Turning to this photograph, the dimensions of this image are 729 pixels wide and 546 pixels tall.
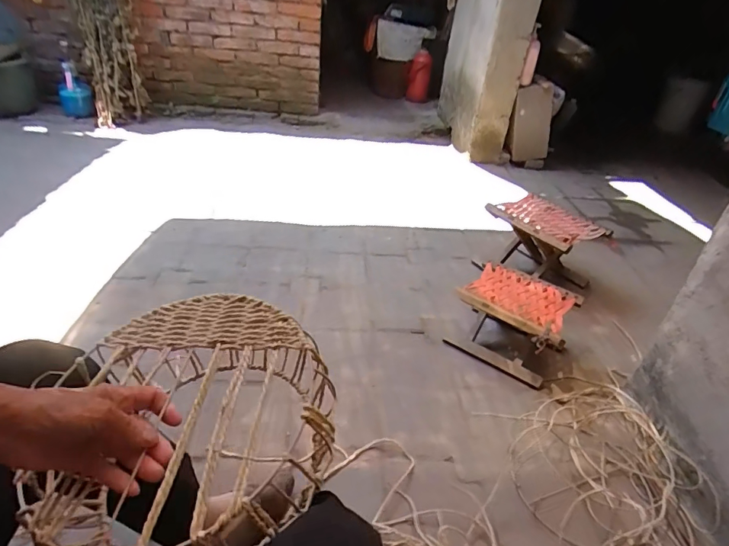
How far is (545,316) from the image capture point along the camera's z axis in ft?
3.856

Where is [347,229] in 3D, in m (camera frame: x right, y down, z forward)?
(-0.066, -0.166, 1.757)

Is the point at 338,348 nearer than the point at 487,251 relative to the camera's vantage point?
Yes

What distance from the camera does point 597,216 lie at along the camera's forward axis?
2.207m

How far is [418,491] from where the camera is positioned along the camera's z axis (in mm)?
906

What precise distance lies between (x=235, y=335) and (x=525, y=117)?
2.352 m

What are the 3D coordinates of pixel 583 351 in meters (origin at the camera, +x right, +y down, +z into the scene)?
(0.620, 0.221, 1.287)

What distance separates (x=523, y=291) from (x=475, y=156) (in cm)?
154.3

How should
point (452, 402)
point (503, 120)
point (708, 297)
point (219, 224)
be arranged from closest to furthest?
point (708, 297)
point (452, 402)
point (219, 224)
point (503, 120)

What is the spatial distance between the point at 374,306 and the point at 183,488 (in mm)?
808

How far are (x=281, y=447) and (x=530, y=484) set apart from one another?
0.540 meters

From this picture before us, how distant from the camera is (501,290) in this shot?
123.6cm

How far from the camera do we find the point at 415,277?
157.6 cm

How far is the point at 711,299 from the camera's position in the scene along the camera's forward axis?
909 millimetres

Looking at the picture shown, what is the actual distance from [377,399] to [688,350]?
68.6 centimetres

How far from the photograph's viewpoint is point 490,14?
223.8 cm

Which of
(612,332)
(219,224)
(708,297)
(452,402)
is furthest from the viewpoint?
(219,224)

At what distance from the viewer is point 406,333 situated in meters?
1.328

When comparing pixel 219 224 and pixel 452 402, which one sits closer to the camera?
pixel 452 402

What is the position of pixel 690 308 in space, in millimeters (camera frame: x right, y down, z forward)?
(689, 75, 961)

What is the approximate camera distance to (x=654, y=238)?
209.9 cm

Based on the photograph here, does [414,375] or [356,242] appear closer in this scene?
[414,375]

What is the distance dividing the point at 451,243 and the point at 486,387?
692 mm
